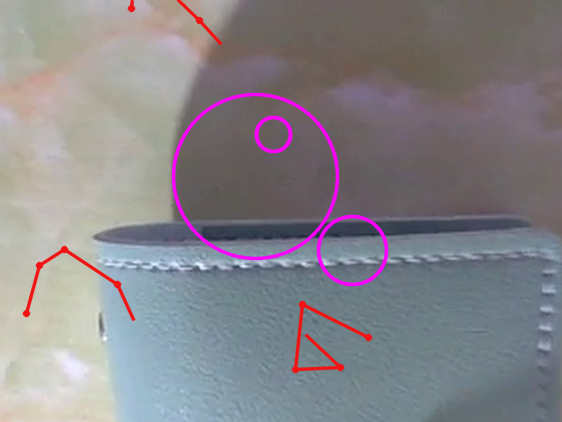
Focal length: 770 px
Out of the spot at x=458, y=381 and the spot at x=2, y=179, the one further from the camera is the spot at x=2, y=179.
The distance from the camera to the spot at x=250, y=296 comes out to 4.3 in.
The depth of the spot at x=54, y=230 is 5.7 in.
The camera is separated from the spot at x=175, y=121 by 5.4 in.
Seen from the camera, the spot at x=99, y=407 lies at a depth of 5.8 in.
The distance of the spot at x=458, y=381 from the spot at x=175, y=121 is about 2.6 in.
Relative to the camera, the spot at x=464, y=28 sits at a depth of 5.1 in.
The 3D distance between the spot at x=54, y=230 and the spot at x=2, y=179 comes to 0.5 in.
